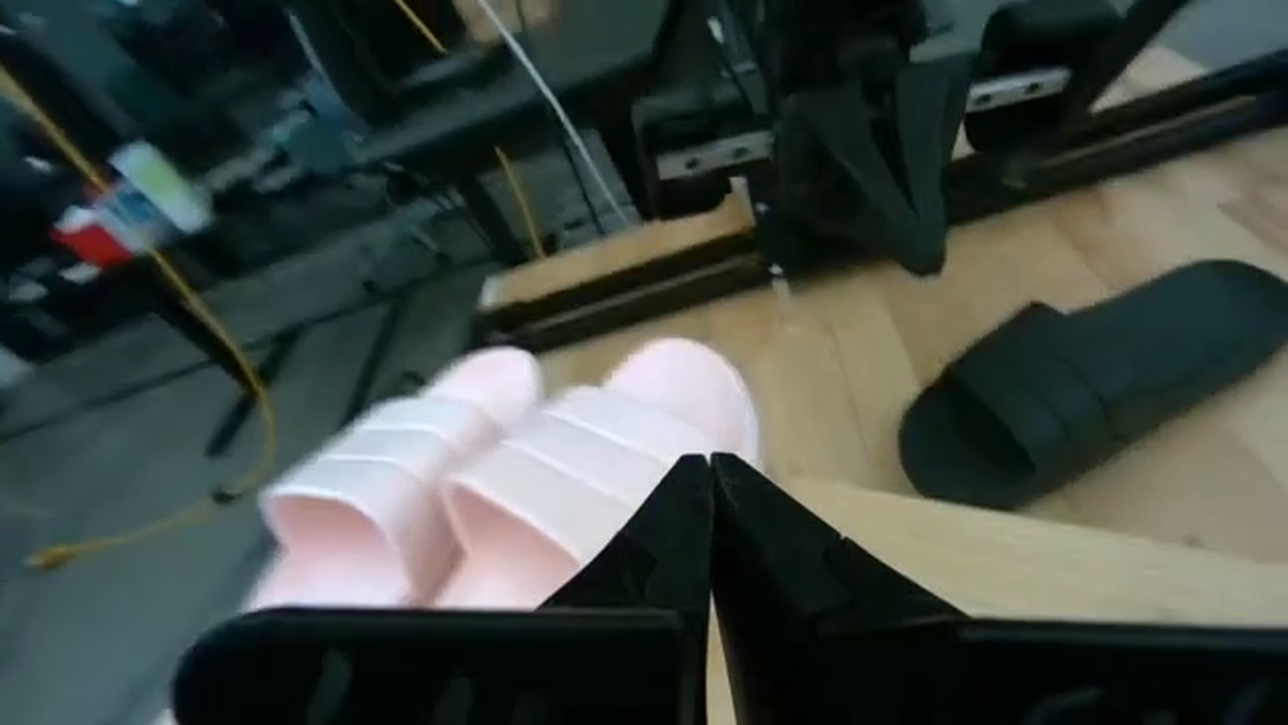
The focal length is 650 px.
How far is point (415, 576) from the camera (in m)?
0.249
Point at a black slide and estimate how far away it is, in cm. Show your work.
Location: (1071, 381)
Endpoints: (1056, 310), (1133, 440)
Apparent span = √((1133 - 1056)² + (440 - 310)²) = 151 px
Physical span ≈ 8.2 cm
Depth = focal length · physical span / apparent span = 650 · 8.2 / 151 = 35.3 cm
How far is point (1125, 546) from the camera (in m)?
0.207
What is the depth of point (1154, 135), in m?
0.518
